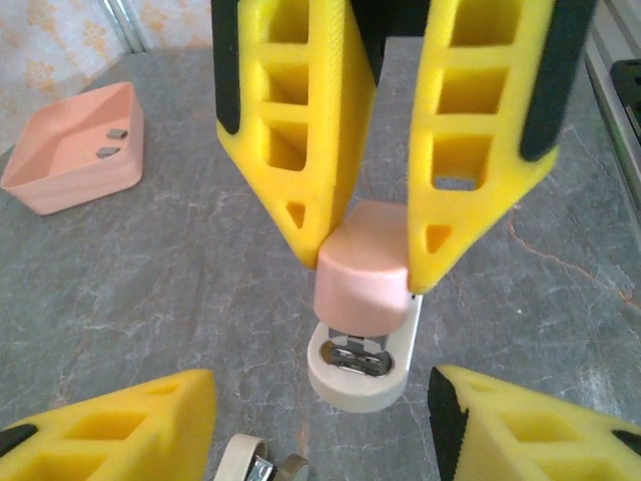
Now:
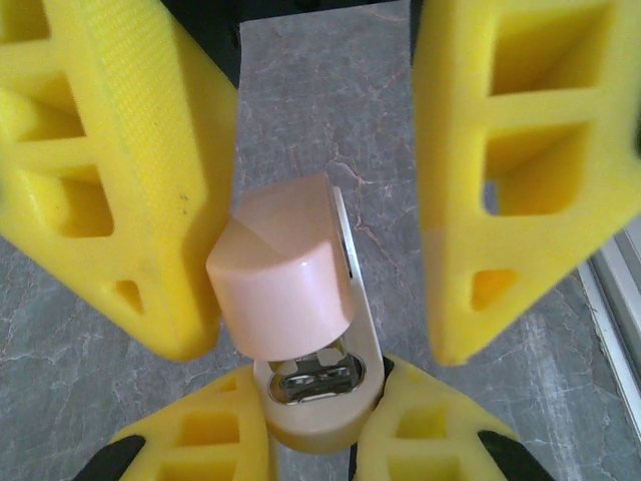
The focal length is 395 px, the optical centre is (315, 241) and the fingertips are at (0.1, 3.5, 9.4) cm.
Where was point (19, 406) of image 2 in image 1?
[97, 370]
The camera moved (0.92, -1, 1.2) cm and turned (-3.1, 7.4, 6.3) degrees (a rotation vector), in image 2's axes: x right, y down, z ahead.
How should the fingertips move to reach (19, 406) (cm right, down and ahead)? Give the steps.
Same point in image 1: (97, 370)
Lens distortion: small
Corrected for the turn = (97, 370) rotated by (3.1, -7.4, -6.3) degrees = (46, 384)
Parallax in x = 46 - 19 = 27 px
Pixels from centre = 46 - 315 = -269 px
Depth = (focal length * move right - pixels from centre * move ahead) / parallax = (395 * 0.92 - (-269) * 1.2) / 27 = (363.4 - (-322.8)) / 27 = 686.2 / 27 = 25.4 cm
Right of the camera: about -19.3 cm
Down from the camera: about 10.7 cm
Offset = (right, down, depth) - fingertips = (-19.3, 10.7, 25.4) - (0.1, 3.5, 9.4) = (-19.4, 7.2, 16.0) cm
If I closed now, would that point be between the fingertips? no
